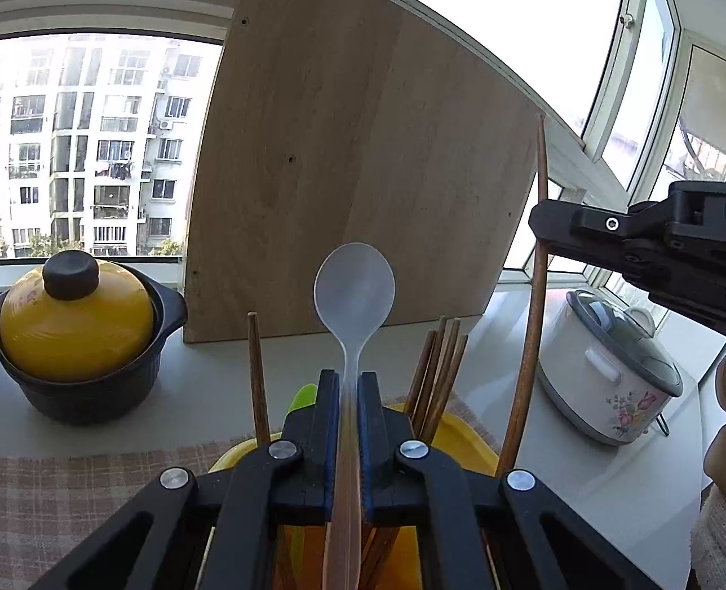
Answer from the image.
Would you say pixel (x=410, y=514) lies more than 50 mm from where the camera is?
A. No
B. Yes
B.
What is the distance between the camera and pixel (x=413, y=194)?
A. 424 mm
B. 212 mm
A.
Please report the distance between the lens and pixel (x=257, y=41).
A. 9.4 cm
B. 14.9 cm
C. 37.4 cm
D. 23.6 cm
D.
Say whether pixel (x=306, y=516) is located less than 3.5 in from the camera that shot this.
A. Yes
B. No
A.
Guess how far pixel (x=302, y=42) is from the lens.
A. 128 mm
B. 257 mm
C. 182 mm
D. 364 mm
B.
